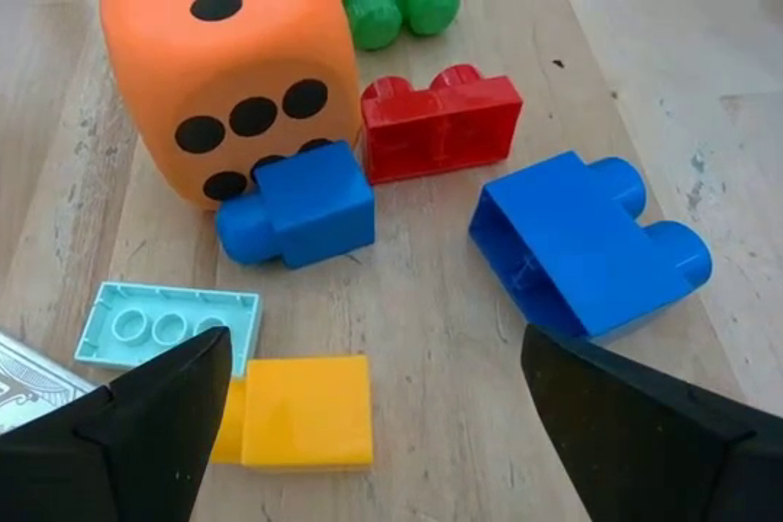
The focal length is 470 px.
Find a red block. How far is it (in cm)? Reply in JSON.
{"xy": [441, 128], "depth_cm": 19.0}
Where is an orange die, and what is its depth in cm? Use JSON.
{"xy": [235, 67], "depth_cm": 14.4}
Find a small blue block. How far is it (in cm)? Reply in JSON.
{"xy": [303, 219], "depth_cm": 16.9}
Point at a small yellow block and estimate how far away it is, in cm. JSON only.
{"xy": [306, 406], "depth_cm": 13.8}
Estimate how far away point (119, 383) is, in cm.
7.5
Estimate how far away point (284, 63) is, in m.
0.148
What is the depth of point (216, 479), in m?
0.159
